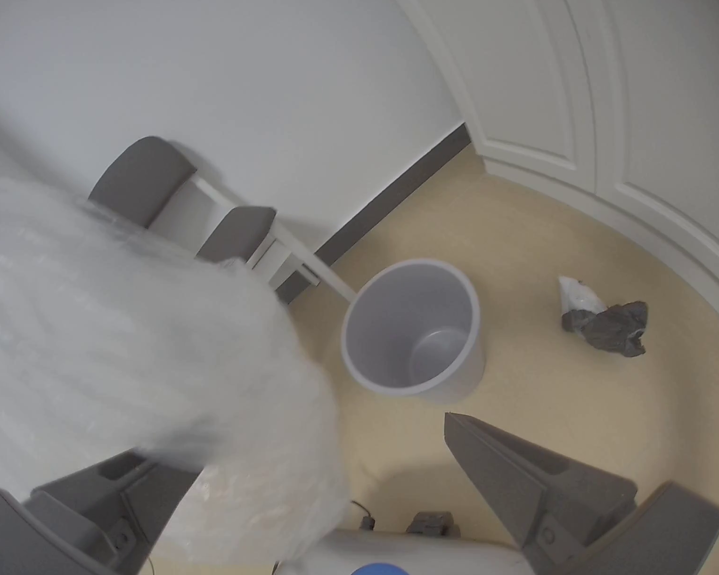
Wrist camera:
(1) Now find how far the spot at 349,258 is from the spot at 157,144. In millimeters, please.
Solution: Close to 747 mm.
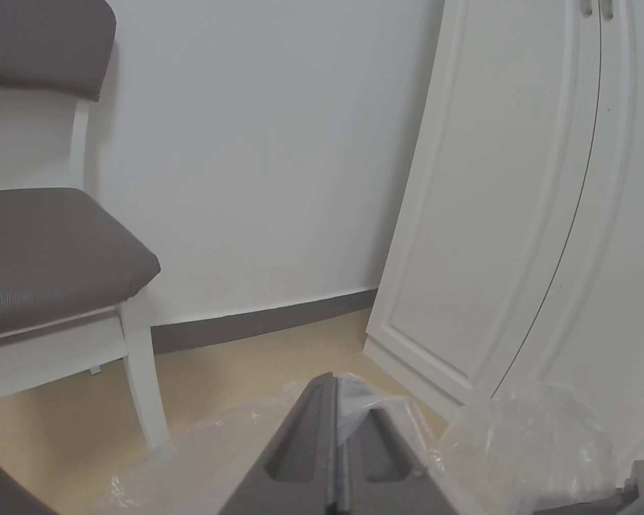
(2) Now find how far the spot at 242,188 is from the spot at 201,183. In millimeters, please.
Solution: Close to 103 mm.
